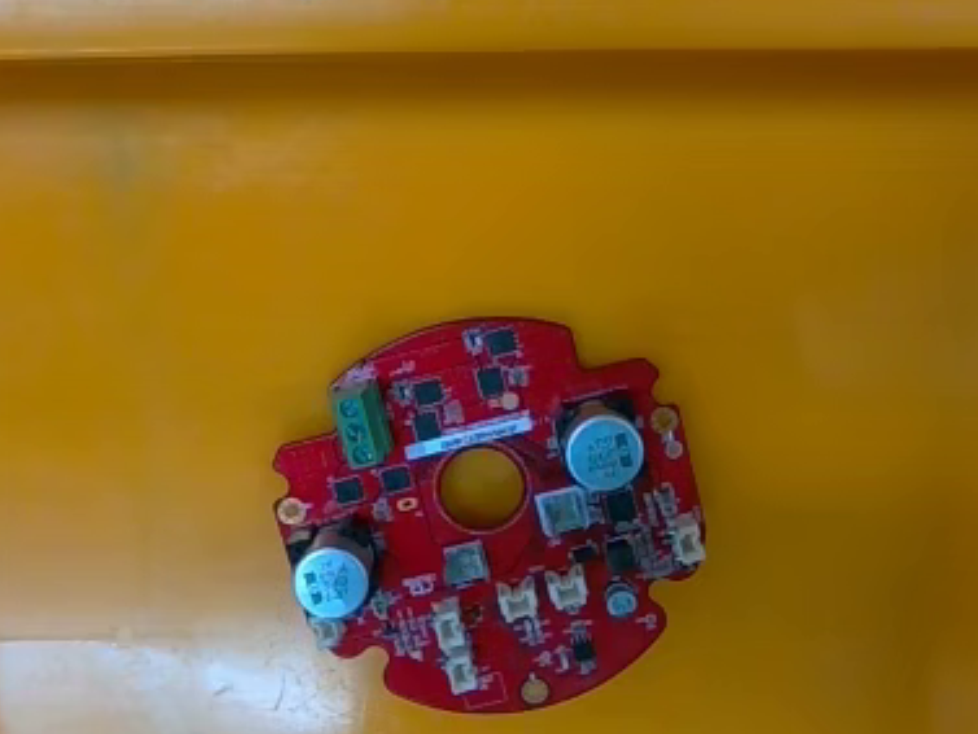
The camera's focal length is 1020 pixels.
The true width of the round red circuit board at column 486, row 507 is 8.8 centimeters.
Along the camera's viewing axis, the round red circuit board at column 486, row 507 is 22.9 centimeters out.
